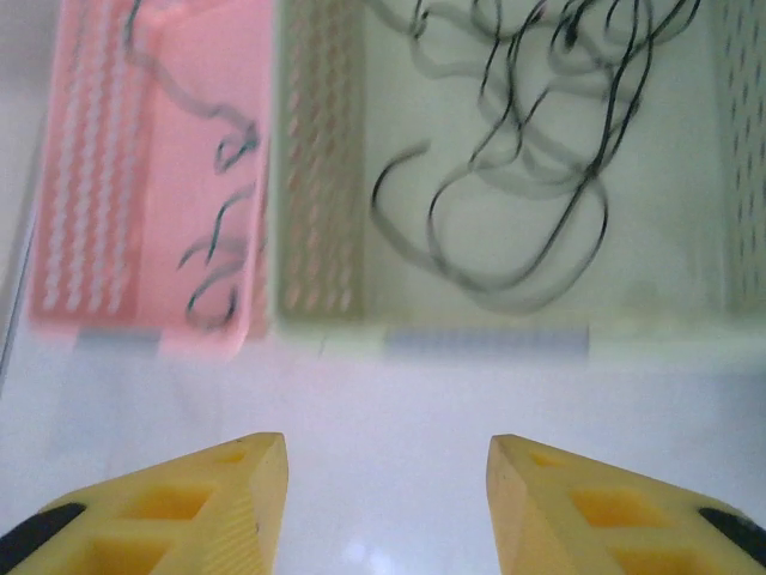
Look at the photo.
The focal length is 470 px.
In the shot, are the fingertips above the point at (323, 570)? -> Yes.
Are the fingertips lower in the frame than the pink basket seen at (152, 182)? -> Yes.
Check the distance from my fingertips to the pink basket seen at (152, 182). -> 0.390 m.
